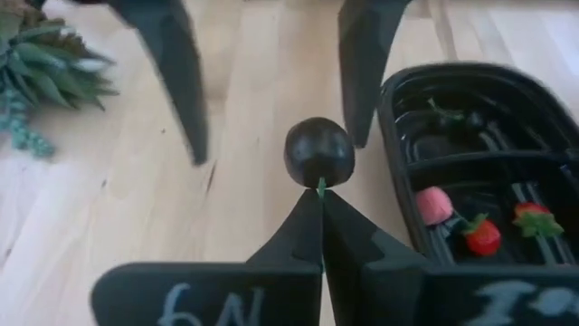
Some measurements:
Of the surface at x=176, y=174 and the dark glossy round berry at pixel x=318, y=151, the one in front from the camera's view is the dark glossy round berry at pixel x=318, y=151.
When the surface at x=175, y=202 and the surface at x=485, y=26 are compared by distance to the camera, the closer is the surface at x=175, y=202.
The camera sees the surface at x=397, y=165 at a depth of 8.3 inches.
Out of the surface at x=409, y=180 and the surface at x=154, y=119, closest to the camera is the surface at x=409, y=180.
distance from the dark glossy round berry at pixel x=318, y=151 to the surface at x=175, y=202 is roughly 6.8 inches
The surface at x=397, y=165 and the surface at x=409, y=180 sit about 0.5 inches from each other.
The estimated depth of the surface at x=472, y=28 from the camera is 14.4 inches.
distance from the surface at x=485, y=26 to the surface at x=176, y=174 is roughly 16.2 inches
